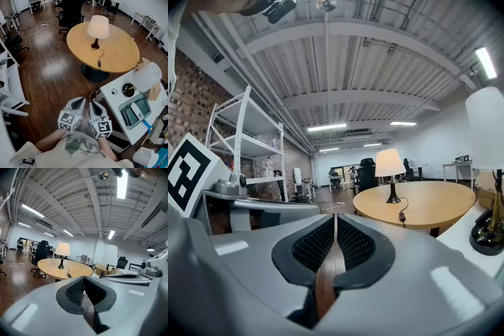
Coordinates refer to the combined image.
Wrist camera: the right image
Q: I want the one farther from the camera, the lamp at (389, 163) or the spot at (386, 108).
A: The spot at (386, 108)
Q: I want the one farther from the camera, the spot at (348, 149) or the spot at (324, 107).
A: The spot at (348, 149)
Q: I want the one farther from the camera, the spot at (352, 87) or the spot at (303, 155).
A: The spot at (303, 155)
